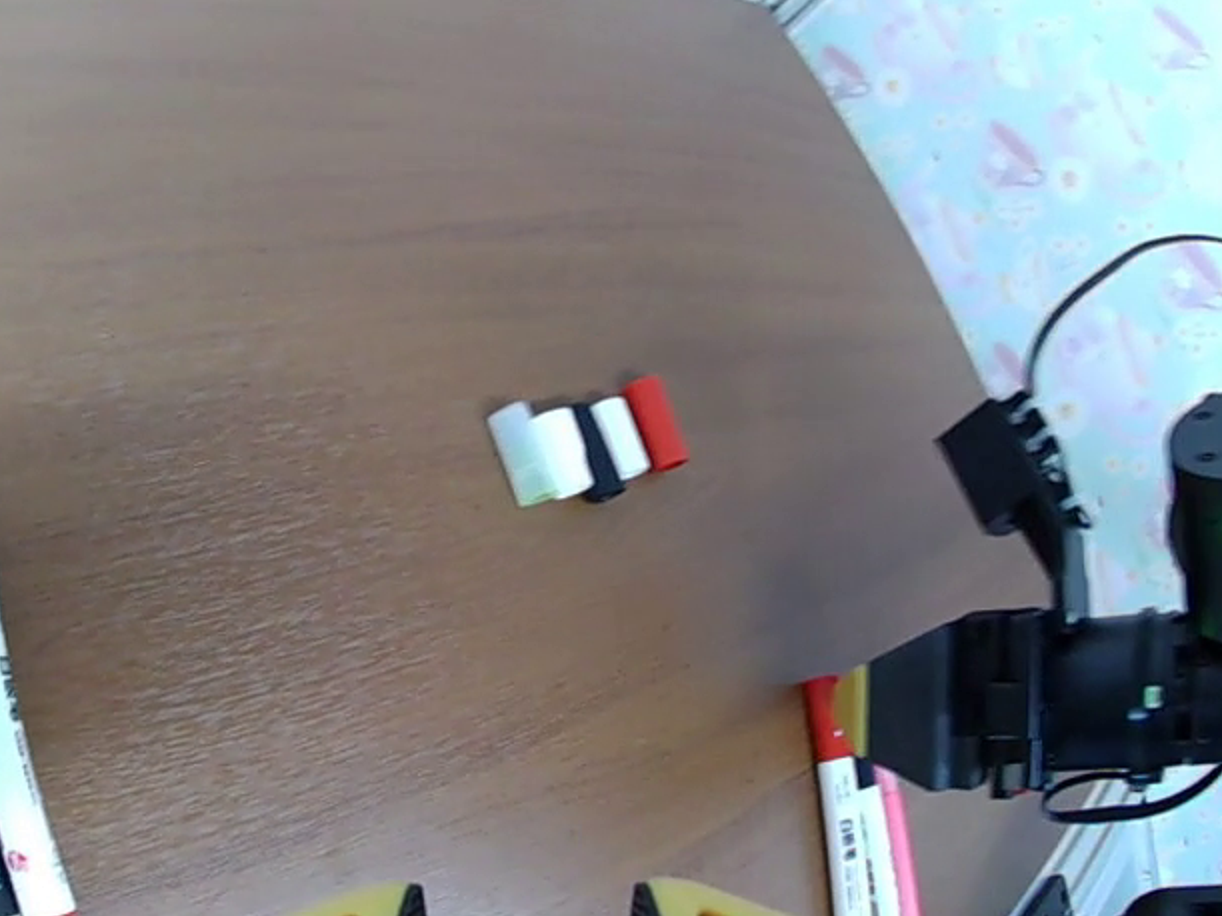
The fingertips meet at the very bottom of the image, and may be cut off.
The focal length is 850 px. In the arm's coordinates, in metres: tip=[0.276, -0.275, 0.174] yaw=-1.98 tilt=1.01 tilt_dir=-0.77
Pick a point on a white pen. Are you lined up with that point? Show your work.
White pen: pixel (41, 889)
Where the gripper would land if lowered vertically: (264, 862)
Error right in the image ≈ -0.066 m
Error up in the image ≈ -0.017 m
Image right, in the arm's axes = (cos(yaw), sin(yaw)) = (cos(-1.98), sin(-1.98)) = (-0.398, -0.917)
Image up, in the arm's axes = (-sin(yaw), cos(yaw)) = (0.917, -0.398)
Move = error right * image right + error up * image up = -0.066 * (-0.398, -0.917) + (-0.017) * (0.917, -0.398) = (0.011, 0.067) m
Target = tip + move = (0.276, -0.275) + (0.011, 0.067) = (0.287, -0.208) m
Distance to move = sqrt(0.011^2 + 0.067^2) = 0.068 m
Lined up (within 0.02 m)? 0.068 >= 0.02, so no
